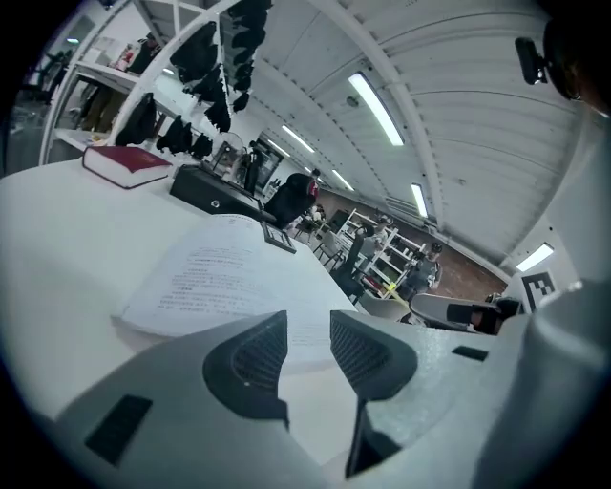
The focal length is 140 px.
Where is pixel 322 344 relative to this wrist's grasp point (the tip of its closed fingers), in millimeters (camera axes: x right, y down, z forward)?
(15, 108, 88)

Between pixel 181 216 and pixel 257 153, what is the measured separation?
132.1 centimetres

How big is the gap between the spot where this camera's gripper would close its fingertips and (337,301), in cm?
27.8

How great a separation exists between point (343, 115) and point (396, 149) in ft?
4.056

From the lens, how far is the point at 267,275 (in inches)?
10.73

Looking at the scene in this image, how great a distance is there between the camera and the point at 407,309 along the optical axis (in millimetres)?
976

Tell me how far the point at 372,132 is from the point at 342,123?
0.713 metres

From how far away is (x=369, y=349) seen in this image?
0.200 feet

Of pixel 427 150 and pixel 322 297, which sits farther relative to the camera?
pixel 427 150

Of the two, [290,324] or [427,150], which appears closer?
[290,324]

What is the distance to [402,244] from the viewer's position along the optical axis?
12.197 feet

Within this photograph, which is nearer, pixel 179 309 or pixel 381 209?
pixel 179 309

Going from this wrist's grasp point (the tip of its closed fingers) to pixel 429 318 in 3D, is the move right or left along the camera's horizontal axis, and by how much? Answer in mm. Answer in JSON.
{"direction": "right", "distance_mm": 131}

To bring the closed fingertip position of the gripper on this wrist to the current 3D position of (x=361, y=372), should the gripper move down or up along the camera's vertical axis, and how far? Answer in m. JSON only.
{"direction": "down", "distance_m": 0.022}

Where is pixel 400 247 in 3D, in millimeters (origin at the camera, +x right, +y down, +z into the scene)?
(2661, 169, 3712)

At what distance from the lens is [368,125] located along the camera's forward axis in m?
2.139

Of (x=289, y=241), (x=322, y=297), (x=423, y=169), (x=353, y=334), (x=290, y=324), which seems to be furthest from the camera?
(x=423, y=169)

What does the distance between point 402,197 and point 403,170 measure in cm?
127.0

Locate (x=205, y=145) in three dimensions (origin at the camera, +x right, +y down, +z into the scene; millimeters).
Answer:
(-1139, -1082, 1240)

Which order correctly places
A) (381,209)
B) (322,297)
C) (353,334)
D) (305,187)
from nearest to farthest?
1. (353,334)
2. (322,297)
3. (305,187)
4. (381,209)

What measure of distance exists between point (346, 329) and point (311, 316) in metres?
0.184

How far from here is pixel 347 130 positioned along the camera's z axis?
262.6 cm

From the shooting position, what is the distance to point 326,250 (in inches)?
105.46

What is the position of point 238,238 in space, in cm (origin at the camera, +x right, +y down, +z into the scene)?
(-11.1, -0.6, 21.9)

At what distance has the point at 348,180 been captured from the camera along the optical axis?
4679 mm

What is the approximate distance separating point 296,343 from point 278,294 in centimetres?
9.1

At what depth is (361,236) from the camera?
5.109ft
